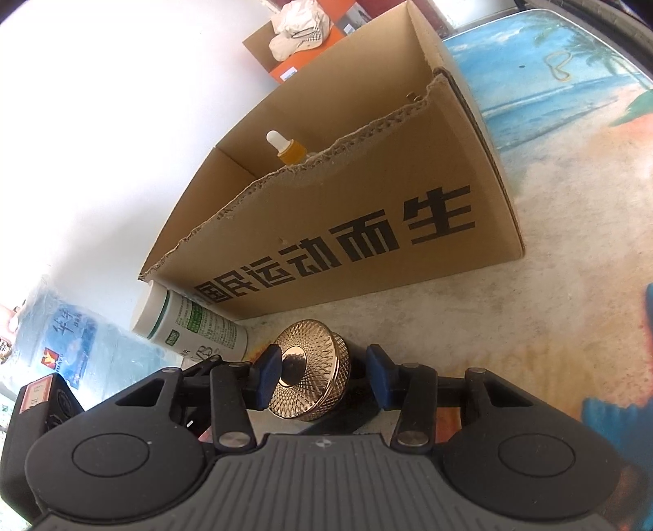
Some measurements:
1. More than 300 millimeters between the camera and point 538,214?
No
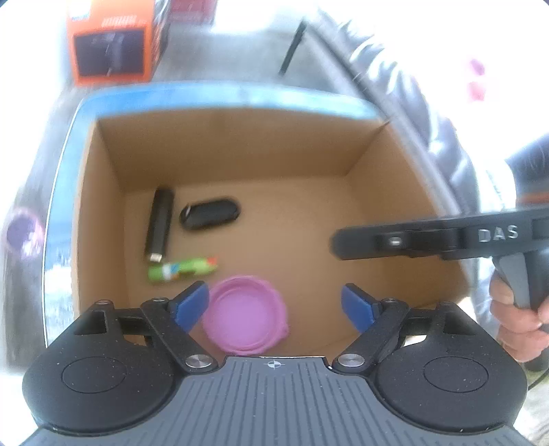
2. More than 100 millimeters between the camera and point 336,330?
Yes
